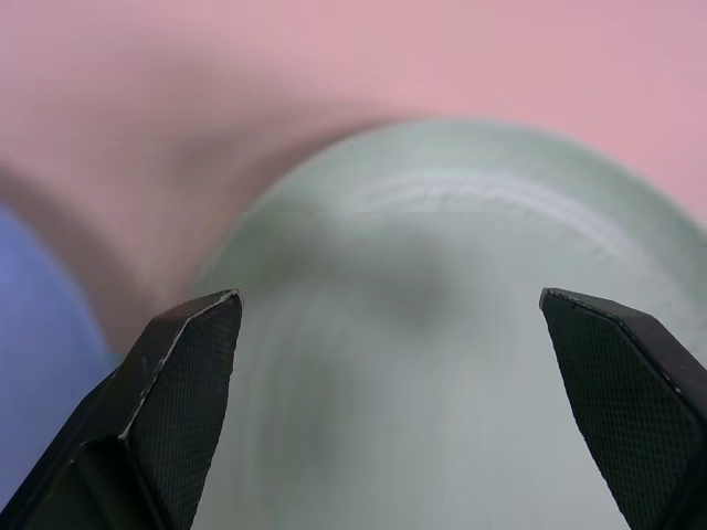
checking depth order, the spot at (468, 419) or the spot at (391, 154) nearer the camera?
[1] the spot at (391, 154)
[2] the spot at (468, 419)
[2] the spot at (468, 419)
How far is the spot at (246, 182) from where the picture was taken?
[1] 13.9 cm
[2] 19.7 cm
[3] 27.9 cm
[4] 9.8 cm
[1] 13.9 cm
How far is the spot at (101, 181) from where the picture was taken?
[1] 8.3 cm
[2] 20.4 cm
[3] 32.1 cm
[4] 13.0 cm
[4] 13.0 cm
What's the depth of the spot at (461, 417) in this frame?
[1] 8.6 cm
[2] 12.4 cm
[2] 12.4 cm
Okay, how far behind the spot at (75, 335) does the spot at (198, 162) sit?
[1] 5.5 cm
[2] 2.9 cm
[2] 2.9 cm
